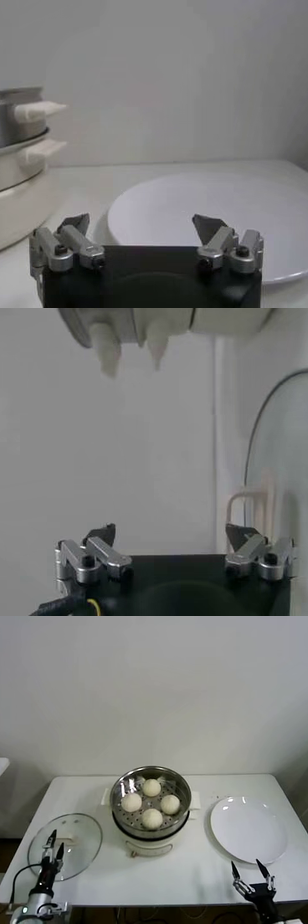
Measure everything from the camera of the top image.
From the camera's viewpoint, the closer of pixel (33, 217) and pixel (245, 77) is pixel (33, 217).
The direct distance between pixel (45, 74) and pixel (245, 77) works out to 20 inches.
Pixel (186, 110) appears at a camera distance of 28 inches.
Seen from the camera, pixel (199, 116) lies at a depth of 28 inches.
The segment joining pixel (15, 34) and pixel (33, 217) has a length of 20 inches.
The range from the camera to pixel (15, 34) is 26 inches.
